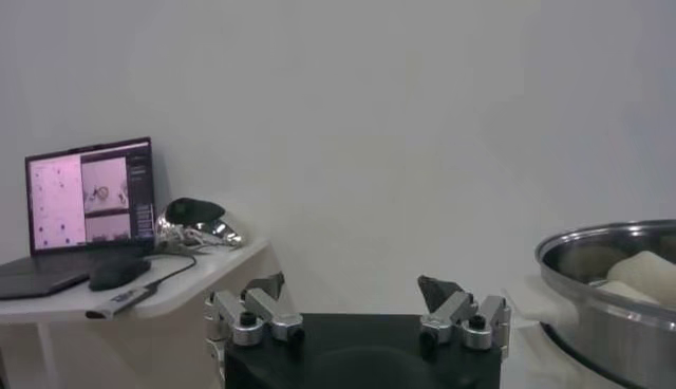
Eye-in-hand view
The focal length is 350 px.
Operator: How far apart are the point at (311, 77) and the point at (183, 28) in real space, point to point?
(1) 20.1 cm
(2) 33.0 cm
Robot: 2
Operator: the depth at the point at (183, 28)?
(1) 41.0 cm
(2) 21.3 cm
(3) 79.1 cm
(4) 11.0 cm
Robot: 3
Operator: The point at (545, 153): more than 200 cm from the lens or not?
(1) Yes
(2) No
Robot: 2
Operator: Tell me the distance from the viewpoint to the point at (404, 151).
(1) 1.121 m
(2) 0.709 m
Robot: 2
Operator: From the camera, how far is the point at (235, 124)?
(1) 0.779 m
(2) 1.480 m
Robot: 1
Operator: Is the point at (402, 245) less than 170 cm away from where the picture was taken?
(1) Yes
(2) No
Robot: 1
